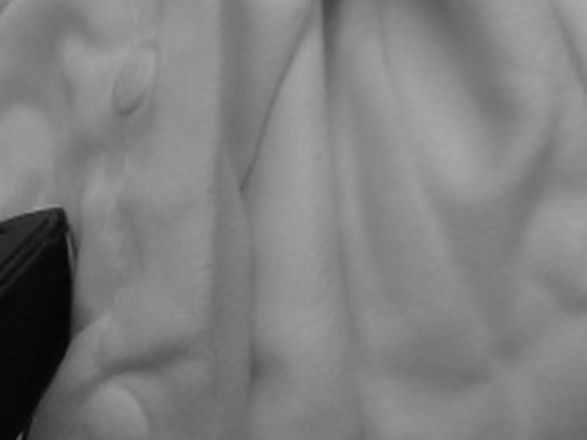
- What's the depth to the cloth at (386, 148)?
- Close to 3.2 inches.
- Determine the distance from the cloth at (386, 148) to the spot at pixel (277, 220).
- About 0.7 inches.
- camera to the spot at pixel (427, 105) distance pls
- 3.2 inches.
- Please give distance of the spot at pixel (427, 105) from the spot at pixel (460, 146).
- Best guess: 0.3 inches.
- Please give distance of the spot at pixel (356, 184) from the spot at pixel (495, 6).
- Just about 1.1 inches.
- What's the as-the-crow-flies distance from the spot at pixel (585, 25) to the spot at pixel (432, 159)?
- roughly 1.2 inches
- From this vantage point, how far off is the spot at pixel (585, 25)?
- It's roughly 3.3 inches from the lens.
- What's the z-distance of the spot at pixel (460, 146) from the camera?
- It's 3.1 inches away.
